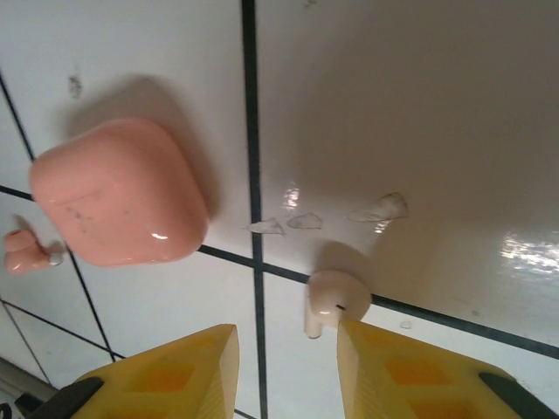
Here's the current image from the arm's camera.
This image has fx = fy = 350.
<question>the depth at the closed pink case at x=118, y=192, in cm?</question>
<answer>Roughly 9.5 cm.</answer>
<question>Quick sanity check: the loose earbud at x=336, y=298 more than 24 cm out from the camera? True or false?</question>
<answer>false</answer>
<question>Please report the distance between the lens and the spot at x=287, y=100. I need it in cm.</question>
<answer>The camera is 8.1 cm from the spot at x=287, y=100.</answer>
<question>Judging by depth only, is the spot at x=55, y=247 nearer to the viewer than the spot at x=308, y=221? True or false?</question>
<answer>false</answer>
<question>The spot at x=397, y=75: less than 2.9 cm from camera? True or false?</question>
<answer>false</answer>
